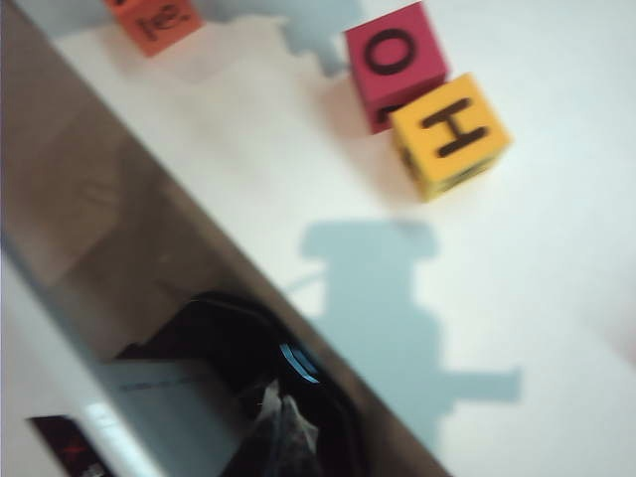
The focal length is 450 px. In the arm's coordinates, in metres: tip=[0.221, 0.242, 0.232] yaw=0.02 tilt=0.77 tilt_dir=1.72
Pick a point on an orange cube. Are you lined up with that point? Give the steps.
Orange cube: pixel (150, 19)
Where the gripper would land if it went straight down: (352, 360)
Offset right in the image ~ -0.142 m
Offset up in the image ~ 0.233 m
Image right, in the arm's axes = (cos(yaw), sin(yaw)) = (cos(0.02), sin(0.02)) = (1.000, 0.020)
Image up, in the arm's axes = (-sin(yaw), cos(yaw)) = (-0.020, 1.000)
Move = offset right * image right + offset up * image up = -0.142 * (1.000, 0.020) + 0.233 * (-0.020, 1.000) = (-0.147, 0.230) m
Goal = tip + move = (0.221, 0.242) + (-0.147, 0.230) = (0.074, 0.472) m
Length of the move = sqrt((-0.147)**2 + 0.230**2) = 0.273 m
Lined up (within 0.02 m)? 0.273 >= 0.02, so no
